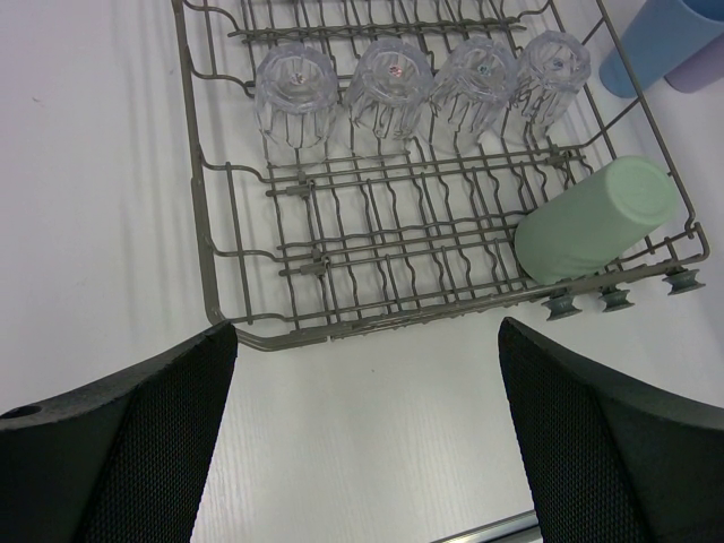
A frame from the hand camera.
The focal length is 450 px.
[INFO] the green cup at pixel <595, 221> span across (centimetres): 7.1
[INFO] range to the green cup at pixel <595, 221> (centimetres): 34.8
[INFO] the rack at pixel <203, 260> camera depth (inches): 12.4
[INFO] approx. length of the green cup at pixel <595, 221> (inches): 5.7
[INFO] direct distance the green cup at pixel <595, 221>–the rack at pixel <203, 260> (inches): 11.8
